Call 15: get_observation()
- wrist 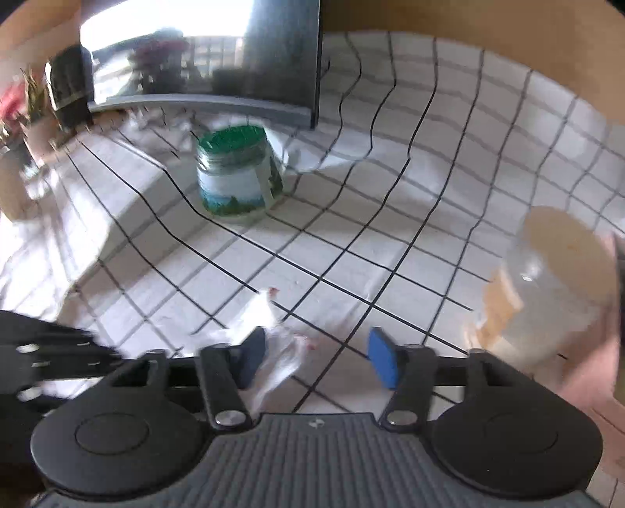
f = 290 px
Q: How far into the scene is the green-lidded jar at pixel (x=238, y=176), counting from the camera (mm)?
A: The depth is 241 mm.
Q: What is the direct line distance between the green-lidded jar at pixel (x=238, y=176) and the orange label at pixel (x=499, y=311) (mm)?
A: About 226 mm.
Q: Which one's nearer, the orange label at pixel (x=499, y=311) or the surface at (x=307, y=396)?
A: The orange label at pixel (x=499, y=311) is closer to the camera.
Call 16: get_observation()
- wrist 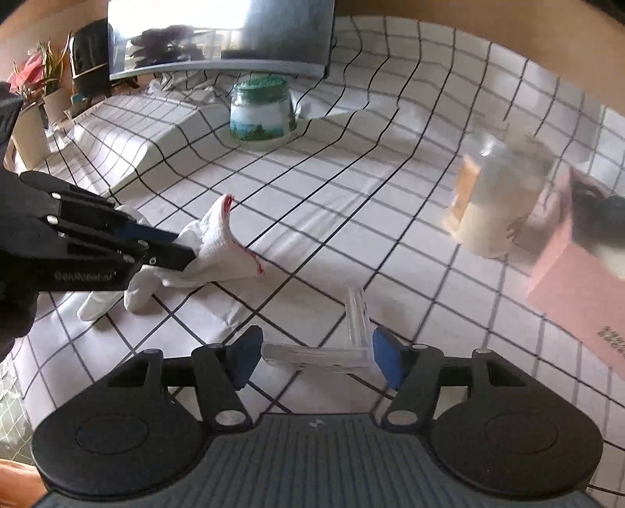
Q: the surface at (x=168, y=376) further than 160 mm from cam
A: no
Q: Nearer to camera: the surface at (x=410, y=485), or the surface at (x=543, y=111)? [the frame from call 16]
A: The surface at (x=410, y=485).
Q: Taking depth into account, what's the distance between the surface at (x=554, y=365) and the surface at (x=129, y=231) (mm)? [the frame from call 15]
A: It's about 412 mm.
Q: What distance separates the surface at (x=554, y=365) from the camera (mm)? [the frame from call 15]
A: Its depth is about 160 mm.
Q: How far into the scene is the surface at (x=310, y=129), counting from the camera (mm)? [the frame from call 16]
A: Estimated at 356 mm.
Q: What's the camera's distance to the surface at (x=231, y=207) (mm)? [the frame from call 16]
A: Close to 260 mm.
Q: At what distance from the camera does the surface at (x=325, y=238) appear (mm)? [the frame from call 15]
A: The camera is 262 mm from the surface at (x=325, y=238).
